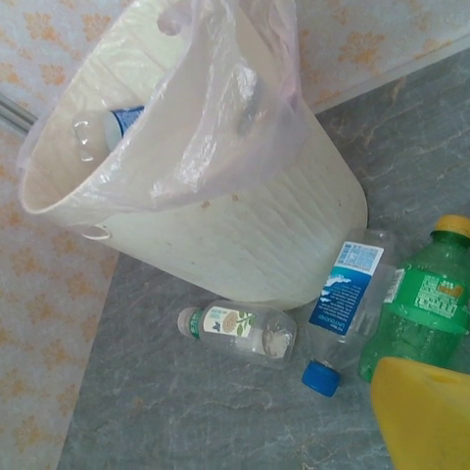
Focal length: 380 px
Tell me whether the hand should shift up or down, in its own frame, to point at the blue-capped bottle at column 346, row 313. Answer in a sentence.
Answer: In the tool frame, pointing straight at the blue-capped bottle at column 346, row 313 requires the gripper to move down.
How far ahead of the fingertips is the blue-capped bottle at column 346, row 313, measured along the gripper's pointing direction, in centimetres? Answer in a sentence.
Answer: In the gripper's forward direction, the gap from the tips to the blue-capped bottle at column 346, row 313 measures 20.7 cm.
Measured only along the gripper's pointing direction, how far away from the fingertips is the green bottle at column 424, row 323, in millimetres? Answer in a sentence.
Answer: The gripper's remaining advance to be level with the green bottle at column 424, row 323 is 165 mm.
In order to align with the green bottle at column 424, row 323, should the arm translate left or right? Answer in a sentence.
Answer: To reach the green bottle at column 424, row 323, the hand has to go right.
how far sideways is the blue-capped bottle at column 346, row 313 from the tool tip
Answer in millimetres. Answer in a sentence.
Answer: Compared with the fingertips, the blue-capped bottle at column 346, row 313 sits off to the side by 150 mm right.
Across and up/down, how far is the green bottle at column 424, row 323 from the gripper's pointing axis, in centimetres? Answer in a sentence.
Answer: In gripper coordinates, pointing the fingers straight at the green bottle at column 424, row 323 calls for a shift of 19.0 cm right and 12.0 cm down.
